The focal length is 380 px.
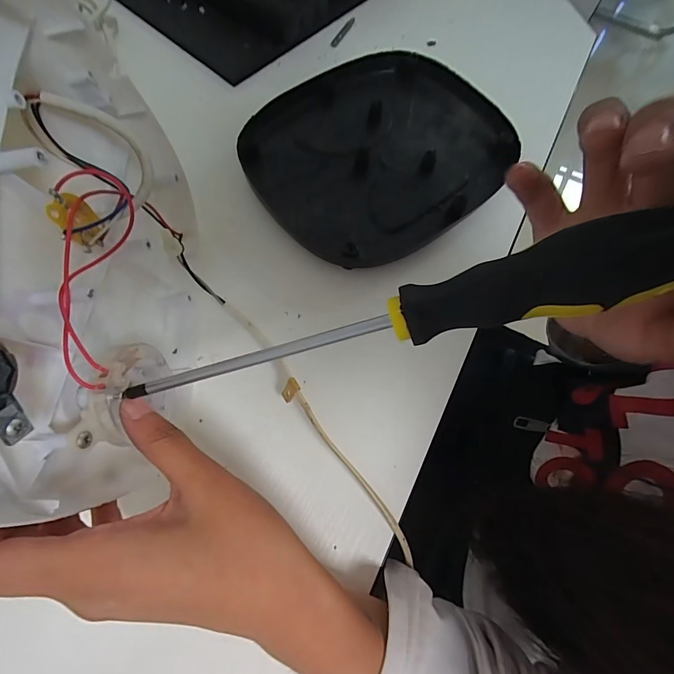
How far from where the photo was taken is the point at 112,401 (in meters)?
0.170

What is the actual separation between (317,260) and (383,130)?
0.154 metres

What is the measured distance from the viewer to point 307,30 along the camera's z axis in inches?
14.99

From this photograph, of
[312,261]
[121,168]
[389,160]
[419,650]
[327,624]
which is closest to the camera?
[327,624]

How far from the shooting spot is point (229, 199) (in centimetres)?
31.2

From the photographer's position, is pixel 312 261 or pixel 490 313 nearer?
pixel 490 313

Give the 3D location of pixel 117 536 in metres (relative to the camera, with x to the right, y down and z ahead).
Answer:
(-0.079, 0.071, 0.135)

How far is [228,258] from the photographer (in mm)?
299

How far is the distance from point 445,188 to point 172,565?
1.034 feet

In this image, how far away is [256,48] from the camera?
38.0 cm

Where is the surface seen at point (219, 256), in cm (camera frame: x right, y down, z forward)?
(-9.4, -6.4, 30.1)

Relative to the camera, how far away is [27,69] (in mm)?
189

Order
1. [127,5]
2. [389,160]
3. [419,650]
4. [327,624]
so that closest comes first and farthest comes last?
1. [327,624]
2. [419,650]
3. [389,160]
4. [127,5]

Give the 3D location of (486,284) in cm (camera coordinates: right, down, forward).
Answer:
(5.4, -1.9, 13.5)

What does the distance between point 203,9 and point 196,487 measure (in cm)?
46.5

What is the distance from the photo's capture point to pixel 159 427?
0.168 m

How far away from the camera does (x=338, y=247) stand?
0.296 metres

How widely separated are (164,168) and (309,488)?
0.234 metres

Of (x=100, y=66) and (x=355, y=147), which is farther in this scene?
(x=355, y=147)

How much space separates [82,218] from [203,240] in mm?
127

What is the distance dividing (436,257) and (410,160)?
95 millimetres

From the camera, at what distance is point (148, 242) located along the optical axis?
0.719ft

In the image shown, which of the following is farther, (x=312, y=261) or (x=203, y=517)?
(x=312, y=261)
